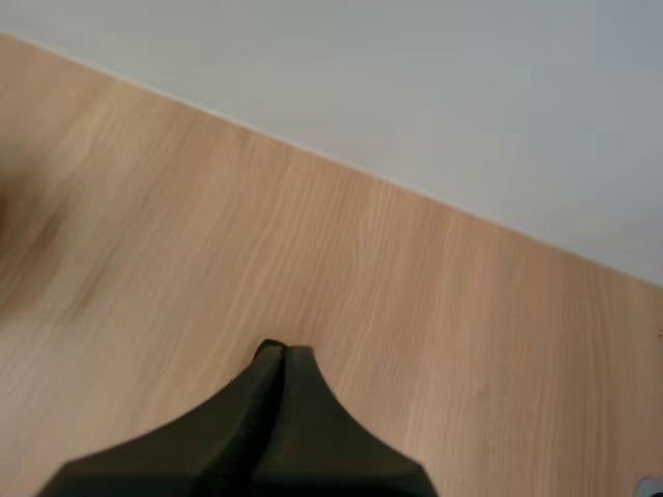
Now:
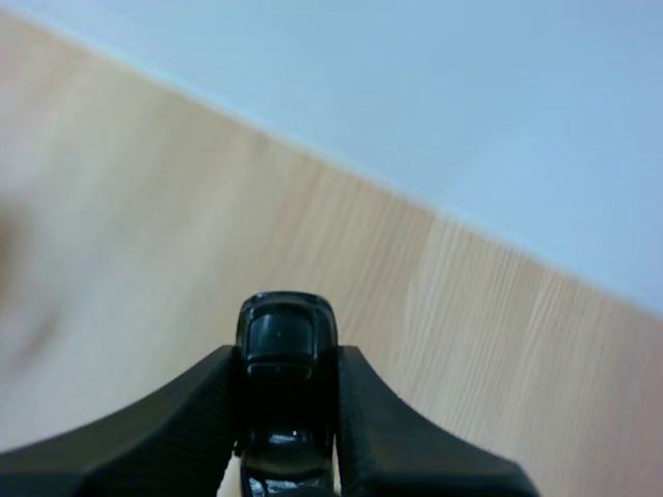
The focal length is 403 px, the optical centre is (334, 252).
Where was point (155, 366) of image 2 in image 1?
[187, 284]
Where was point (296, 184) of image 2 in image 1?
[275, 160]
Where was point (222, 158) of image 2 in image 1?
[219, 145]
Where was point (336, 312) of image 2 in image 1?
[311, 243]
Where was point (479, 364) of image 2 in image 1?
[413, 272]
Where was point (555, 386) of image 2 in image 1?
[465, 283]
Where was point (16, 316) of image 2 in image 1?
[78, 256]
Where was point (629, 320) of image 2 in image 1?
[509, 240]
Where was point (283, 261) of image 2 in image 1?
[271, 211]
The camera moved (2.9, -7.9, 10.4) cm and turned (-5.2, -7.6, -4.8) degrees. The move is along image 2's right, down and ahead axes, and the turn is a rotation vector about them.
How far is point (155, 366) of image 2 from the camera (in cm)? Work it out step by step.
Same point in image 1: (187, 284)
Lens distortion: small
With the camera's turn undone = (187, 284) rotated by (5.2, 7.6, 4.8) degrees = (245, 237)
Disparity in y = 237 − 366 = -129 px
Pixels from centre = 237 − 252 = -15 px
Depth = (focal length × move down − pixels from centre × move ahead) ÷ disparity = (403 × (-7.9) − (-15) × 10.4) ÷ (-129) = (-3183.7 − (-156)) ÷ (-129) = -3027.7 ÷ (-129) = 23.5 cm
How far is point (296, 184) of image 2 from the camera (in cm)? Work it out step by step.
Same point in image 1: (275, 160)
Lens distortion: small
With the camera's turn undone = (275, 160) rotated by (5.2, 7.6, 4.8) degrees = (338, 119)
Disparity in y = 119 − 184 = -65 px
Pixels from centre = 119 − 252 = -133 px
Depth = (focal length × move down − pixels from centre × move ahead) ÷ disparity = (403 × (-7.9) − (-133) × 10.4) ÷ (-65) = (-3183.7 − (-1383.2)) ÷ (-65) = -1800.5 ÷ (-65) = 27.7 cm
